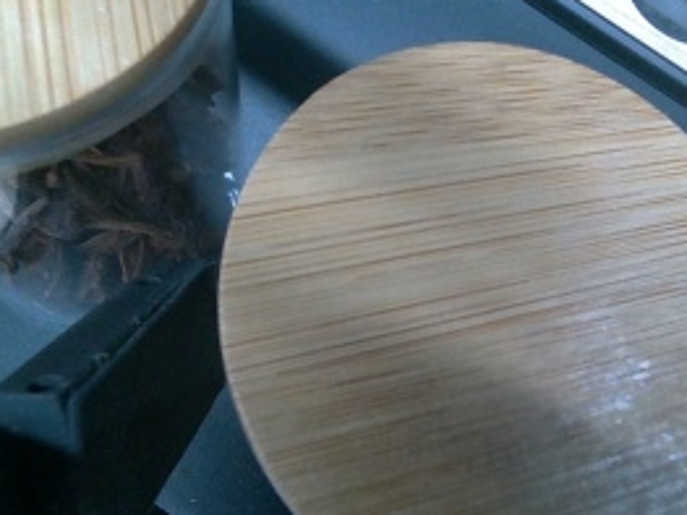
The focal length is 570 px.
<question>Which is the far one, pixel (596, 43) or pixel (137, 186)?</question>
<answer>pixel (596, 43)</answer>
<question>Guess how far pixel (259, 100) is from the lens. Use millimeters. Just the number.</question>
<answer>163</answer>
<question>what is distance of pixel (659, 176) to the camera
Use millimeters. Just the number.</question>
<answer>63</answer>
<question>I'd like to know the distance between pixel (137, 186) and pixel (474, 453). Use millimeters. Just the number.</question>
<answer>76</answer>
